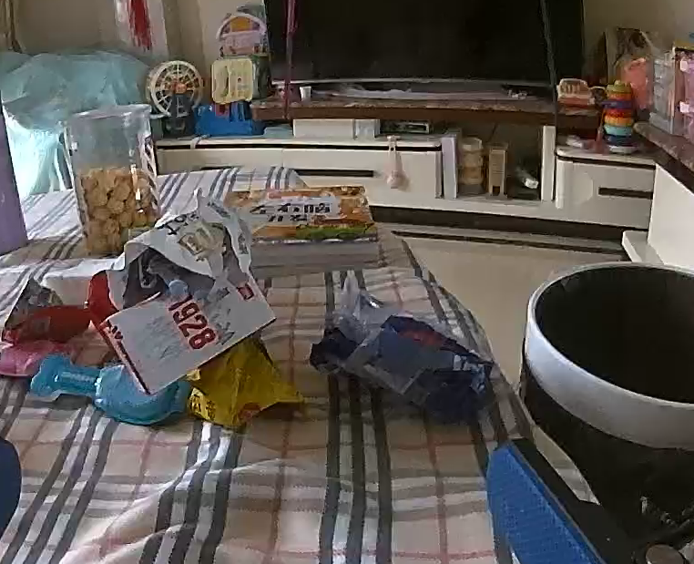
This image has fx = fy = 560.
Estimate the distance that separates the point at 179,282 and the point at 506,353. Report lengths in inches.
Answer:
A straight line from the point at 179,282 to the point at 506,353 would be 43.1 in long.
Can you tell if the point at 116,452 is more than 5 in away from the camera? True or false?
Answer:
True
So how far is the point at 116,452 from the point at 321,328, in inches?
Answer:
The Euclidean distance from the point at 116,452 to the point at 321,328 measures 6.4 in.
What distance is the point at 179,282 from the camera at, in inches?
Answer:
Relative to the camera, the point at 179,282 sits at a depth of 10.9 in.
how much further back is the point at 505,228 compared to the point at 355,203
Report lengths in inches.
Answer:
Along the optical axis, the point at 505,228 is offset behind the point at 355,203 by 50.6 in.
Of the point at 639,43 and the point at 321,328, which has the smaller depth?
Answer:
Between the point at 639,43 and the point at 321,328, the lens is nearest to the point at 321,328.
